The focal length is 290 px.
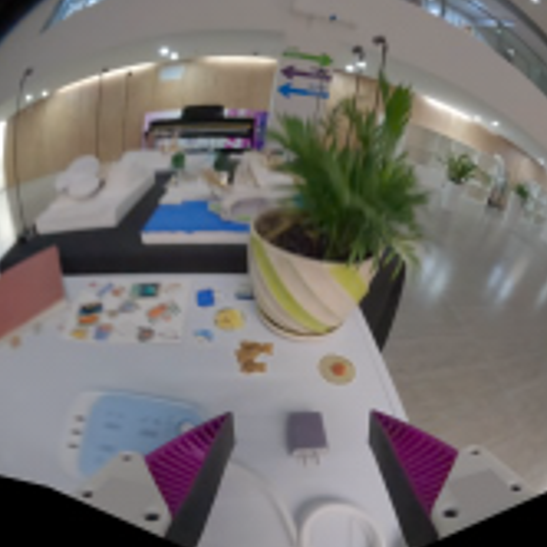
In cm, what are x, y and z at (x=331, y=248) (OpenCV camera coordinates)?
(7.2, -3.2, 36.1)

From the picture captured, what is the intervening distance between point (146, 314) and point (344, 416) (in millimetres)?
331

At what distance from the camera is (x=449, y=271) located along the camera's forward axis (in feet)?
8.01

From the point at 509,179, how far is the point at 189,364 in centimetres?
764.9

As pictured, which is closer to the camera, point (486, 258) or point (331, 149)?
point (331, 149)

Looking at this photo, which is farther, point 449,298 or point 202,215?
point 449,298

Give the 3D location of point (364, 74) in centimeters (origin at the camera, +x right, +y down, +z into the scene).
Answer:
(142.7, -356.2, 392.9)

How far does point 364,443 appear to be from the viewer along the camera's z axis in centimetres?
28.0

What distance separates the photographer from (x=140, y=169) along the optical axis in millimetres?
950

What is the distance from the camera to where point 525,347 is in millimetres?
1593

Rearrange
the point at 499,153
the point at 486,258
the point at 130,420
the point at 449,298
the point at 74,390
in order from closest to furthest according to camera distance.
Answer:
the point at 130,420 → the point at 74,390 → the point at 449,298 → the point at 486,258 → the point at 499,153

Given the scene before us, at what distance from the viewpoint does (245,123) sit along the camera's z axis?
3219 millimetres

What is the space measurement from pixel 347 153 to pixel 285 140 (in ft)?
0.24

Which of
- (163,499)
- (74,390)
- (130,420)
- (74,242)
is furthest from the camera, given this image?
(74,242)

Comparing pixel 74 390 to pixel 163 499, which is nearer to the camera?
pixel 163 499

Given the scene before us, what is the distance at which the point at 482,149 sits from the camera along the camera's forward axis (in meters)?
4.58

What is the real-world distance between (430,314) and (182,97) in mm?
5111

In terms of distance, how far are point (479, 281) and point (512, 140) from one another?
457.5 centimetres

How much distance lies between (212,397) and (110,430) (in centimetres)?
13.5

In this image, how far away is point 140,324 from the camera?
0.41 m

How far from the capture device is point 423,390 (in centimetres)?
128.3

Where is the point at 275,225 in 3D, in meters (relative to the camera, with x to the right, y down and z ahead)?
(0.002, -0.070, 0.418)

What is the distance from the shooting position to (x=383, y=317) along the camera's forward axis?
0.78 metres
